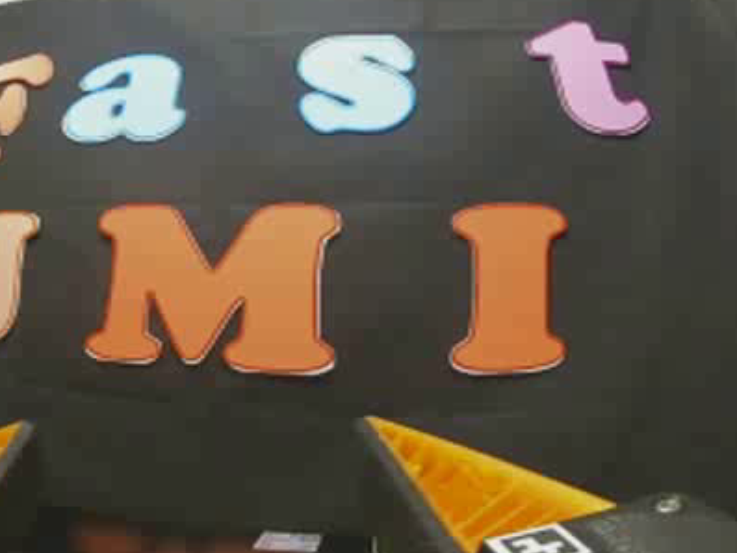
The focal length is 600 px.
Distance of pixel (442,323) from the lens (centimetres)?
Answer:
82 centimetres
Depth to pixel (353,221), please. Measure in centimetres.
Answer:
84 centimetres
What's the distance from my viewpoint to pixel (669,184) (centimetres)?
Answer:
85 centimetres
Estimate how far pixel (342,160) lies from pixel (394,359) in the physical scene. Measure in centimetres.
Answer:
33 centimetres
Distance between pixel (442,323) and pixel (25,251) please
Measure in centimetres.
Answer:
65 centimetres
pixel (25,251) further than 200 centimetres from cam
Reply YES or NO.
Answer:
NO
